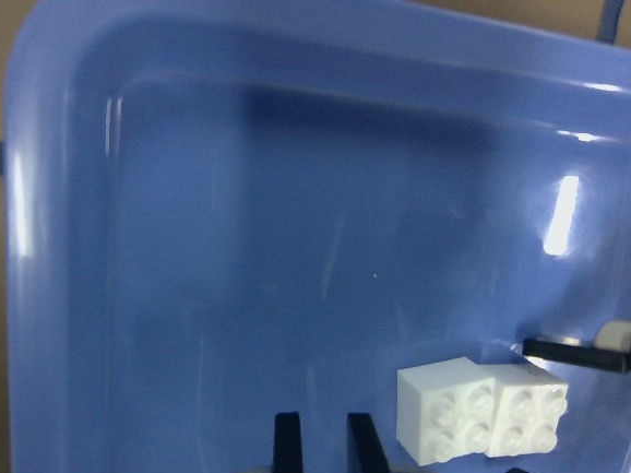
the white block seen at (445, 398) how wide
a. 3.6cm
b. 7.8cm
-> a.
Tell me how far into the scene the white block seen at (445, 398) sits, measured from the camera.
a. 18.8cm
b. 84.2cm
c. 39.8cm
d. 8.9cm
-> a.
